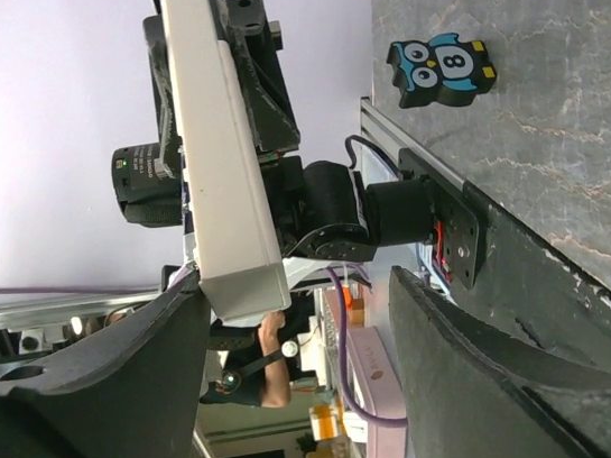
The small black owl-faced knob width? Give it in centimetres. Leave out the unit.
7.1

Estimate the camera's range to the small black owl-faced knob. Give it in centimetres. Leave out the unit.
34.0

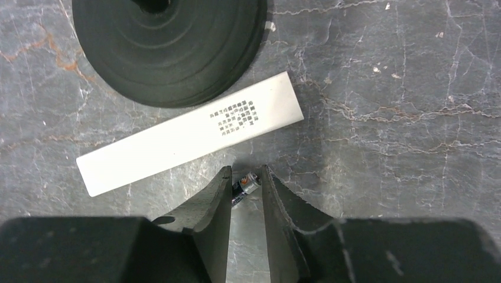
The white slab width? Give it in centimetres. Leave out the unit.
2.8

Estimate the camera's range to the white slab. Give it in centimetres. Leave out the unit.
15.6

